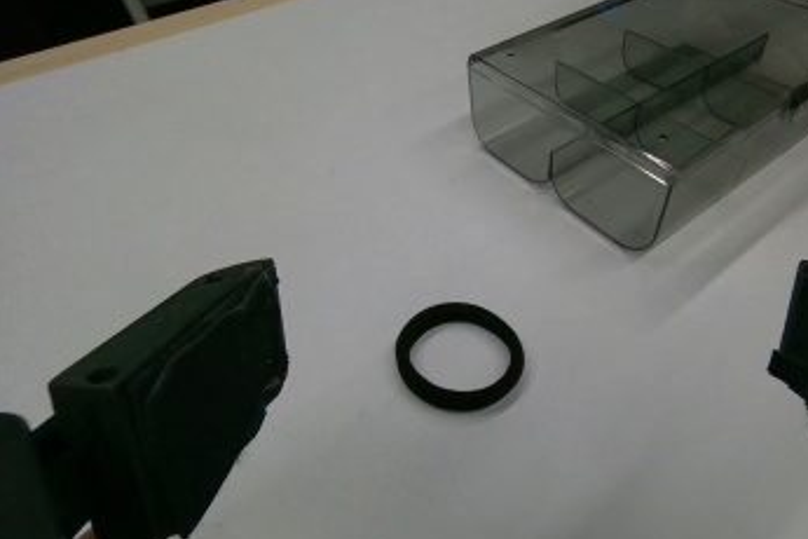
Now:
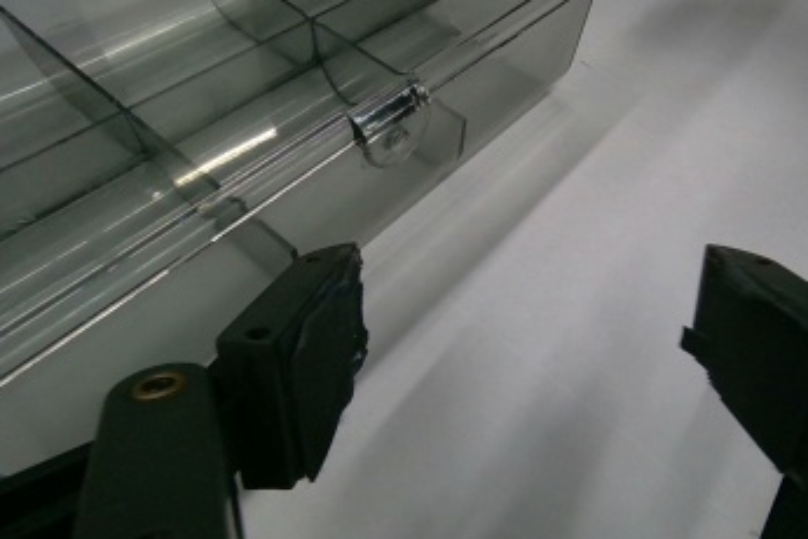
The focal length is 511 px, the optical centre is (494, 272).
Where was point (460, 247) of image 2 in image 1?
[805, 183]
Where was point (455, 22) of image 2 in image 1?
[768, 72]
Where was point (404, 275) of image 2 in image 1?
[777, 193]
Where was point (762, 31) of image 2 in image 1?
out of view
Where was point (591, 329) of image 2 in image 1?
out of view
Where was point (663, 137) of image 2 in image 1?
out of view
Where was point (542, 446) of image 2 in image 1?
out of view
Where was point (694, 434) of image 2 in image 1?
out of view
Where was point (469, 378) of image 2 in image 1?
out of view
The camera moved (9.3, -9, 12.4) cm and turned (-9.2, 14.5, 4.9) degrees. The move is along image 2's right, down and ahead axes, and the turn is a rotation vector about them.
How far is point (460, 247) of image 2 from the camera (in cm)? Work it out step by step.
In image 1: (805, 183)
Lens distortion: small
Without the rotation = (805, 183) rotated by (9.2, -14.5, -4.9) degrees = (646, 90)
Shift in x = 646 − 460 = 186 px
Pixels from centre = 646 − 494 = 152 px
Depth = (focal length × move right − pixels from centre × move ahead) ÷ shift = (511 × 9.3 − 152 × 12.4) ÷ 186 = (4752.3 − 1884.8) ÷ 186 = 2867.5 ÷ 186 = 15.4 cm
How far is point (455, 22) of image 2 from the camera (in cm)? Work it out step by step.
In image 1: (768, 72)
Lens distortion: small
Without the rotation = (768, 72) rotated by (9.2, -14.5, -4.9) degrees = (613, -23)
Shift in x = 613 − 455 = 158 px
Pixels from centre = 613 − 494 = 119 px
Depth = (focal length × move right − pixels from centre × move ahead) ÷ shift = (511 × 9.3 − 119 × 12.4) ÷ 158 = (4752.3 − 1475.6) ÷ 158 = 3276.7 ÷ 158 = 20.7 cm
